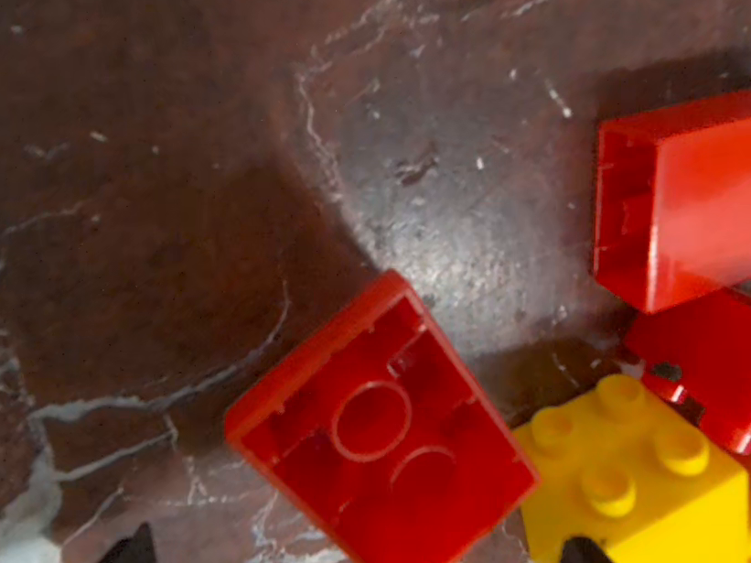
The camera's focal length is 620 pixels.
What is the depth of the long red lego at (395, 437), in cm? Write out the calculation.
Actual size ≈ 3.1 cm
Opposite edges: (309, 516), (468, 371)
Size in pixels = √((468 - 309)² + (516 - 371)²) = 215 px
Depth = focal length · actual size / size in pixels = 620 · 3.1 / 215 = 8.9 cm
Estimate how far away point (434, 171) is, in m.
0.108
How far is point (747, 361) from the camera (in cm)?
11.3
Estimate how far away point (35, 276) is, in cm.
9.1
